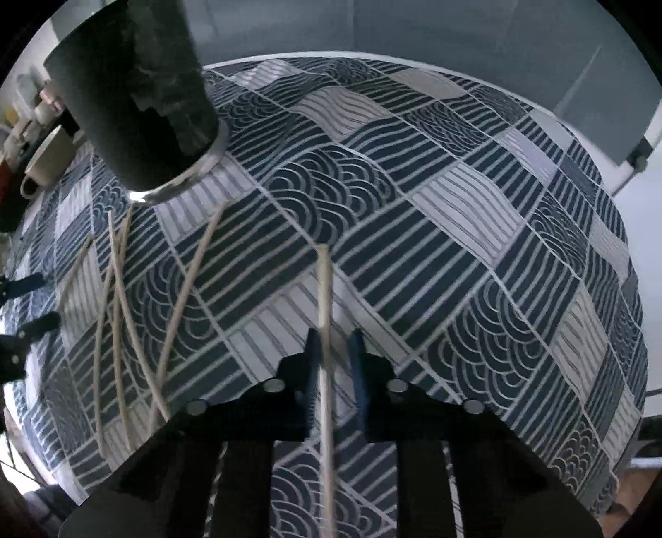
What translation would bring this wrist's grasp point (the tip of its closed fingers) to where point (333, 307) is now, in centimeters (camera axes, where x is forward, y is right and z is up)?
(0.7, 0.0, 1.9)

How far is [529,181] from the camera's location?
178 mm

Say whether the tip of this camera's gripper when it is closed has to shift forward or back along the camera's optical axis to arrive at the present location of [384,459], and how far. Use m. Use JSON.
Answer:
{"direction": "back", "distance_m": 0.024}

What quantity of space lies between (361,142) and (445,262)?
117 mm

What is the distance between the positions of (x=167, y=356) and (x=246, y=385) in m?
0.05

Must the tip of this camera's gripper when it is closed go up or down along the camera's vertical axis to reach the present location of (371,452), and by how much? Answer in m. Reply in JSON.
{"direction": "down", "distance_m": 0.055}

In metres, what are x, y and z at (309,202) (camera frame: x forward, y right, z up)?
(0.162, -0.014, 0.048)

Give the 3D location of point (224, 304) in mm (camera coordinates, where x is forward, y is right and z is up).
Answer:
(137, -61, -17)

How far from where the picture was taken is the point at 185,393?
11.7cm

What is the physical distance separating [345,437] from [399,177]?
0.560ft

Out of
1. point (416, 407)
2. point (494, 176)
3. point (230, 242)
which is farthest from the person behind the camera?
point (494, 176)

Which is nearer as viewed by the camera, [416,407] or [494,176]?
[416,407]

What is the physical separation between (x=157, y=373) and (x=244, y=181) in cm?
14.4

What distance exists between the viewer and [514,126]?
0.21m

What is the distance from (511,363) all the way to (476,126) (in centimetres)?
23.5

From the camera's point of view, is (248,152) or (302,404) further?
(248,152)

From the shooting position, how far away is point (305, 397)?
2.96 inches

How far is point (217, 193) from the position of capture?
167 millimetres

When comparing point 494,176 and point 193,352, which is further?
point 494,176

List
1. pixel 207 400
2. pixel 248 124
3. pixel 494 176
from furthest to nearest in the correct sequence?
pixel 248 124
pixel 494 176
pixel 207 400

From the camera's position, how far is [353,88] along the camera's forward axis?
221mm

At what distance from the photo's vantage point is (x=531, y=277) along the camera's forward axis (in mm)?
141

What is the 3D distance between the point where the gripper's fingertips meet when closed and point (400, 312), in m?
0.04

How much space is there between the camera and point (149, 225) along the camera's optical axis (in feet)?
0.52

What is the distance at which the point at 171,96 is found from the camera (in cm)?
10.9

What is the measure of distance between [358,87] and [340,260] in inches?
8.42

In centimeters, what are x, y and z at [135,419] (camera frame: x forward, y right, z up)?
(10.7, -12.6, -9.3)
